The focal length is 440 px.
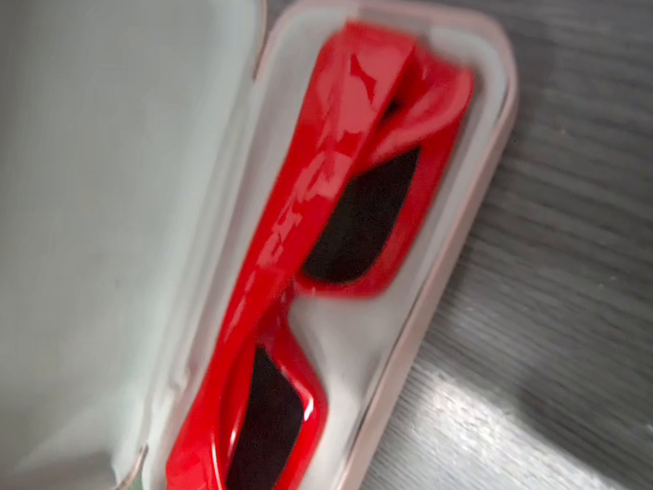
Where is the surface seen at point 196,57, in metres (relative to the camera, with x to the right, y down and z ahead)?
(-0.032, -0.042, 0.113)

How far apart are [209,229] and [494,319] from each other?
84 mm

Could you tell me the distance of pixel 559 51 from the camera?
10.1 cm

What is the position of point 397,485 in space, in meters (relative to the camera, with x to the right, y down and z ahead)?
(0.023, 0.075, 0.138)

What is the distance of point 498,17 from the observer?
0.108m

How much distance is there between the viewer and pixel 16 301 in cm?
9.9

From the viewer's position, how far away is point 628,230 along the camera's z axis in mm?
96

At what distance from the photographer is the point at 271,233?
0.109 metres

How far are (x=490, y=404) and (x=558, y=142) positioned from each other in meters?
0.065

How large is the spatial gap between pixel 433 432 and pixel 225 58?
11.5 cm

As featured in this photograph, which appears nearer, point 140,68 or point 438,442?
point 140,68

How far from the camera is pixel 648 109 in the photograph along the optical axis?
0.305 ft

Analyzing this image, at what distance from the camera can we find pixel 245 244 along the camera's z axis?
0.410ft

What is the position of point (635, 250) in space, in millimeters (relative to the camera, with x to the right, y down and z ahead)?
(68, 2, 96)

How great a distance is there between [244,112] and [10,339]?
0.259 feet

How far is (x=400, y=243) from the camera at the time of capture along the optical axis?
0.365 feet

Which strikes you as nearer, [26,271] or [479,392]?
[26,271]

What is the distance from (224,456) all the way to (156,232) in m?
0.060

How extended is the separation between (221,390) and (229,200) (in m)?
0.050

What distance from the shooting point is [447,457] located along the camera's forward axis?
0.414ft
